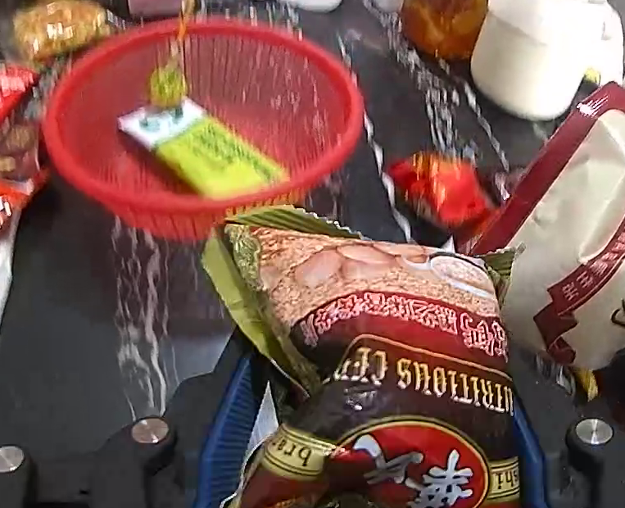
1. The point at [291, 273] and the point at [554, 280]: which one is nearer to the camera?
the point at [291, 273]
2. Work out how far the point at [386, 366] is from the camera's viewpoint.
78 mm
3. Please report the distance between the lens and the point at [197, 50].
319 mm
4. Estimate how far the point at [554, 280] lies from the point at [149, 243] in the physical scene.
211 mm
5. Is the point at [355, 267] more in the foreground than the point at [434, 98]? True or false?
true
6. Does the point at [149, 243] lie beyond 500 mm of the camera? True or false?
false
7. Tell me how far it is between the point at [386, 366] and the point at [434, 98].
353 mm
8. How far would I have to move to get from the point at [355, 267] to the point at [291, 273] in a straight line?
13 mm
